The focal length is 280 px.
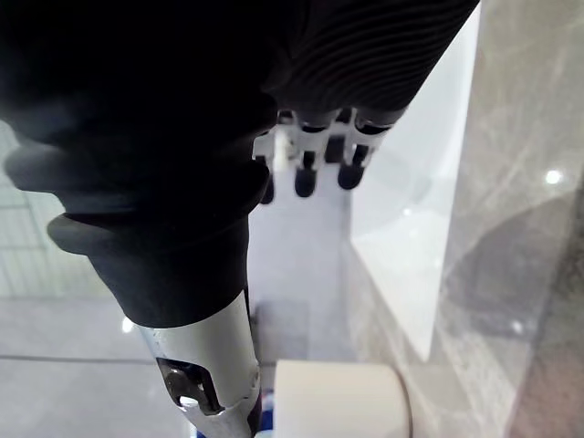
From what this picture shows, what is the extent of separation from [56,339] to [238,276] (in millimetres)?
929

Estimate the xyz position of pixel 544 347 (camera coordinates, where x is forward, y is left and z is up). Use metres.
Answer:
(0.112, -0.109, -0.049)

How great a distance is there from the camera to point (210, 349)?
7.0 cm

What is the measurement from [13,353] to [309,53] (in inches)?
43.17

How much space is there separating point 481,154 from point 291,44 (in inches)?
5.08

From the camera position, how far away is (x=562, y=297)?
0.10 m

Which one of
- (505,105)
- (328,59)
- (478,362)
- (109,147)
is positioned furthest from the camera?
(478,362)

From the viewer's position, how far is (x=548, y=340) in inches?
4.34

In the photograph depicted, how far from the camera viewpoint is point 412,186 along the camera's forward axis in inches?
15.74

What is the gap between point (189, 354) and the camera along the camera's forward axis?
6.8 centimetres

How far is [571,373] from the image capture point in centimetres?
11.1

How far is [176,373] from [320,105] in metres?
0.09

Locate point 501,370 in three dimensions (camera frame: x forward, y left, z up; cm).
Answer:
(14.0, -11.2, -7.2)

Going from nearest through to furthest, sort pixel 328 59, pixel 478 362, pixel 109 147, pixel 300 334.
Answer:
pixel 109 147 < pixel 328 59 < pixel 478 362 < pixel 300 334

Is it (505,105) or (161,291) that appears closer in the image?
(161,291)

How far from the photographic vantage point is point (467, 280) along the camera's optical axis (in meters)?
0.16

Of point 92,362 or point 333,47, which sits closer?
point 333,47

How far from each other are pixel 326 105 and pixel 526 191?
3.76 inches

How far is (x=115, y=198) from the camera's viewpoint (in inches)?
1.94

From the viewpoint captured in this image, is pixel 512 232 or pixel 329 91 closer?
pixel 329 91

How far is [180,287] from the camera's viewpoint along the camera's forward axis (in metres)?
0.06

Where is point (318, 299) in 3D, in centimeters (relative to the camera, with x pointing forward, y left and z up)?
(65.4, -8.2, -16.6)

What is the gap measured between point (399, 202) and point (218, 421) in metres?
0.41
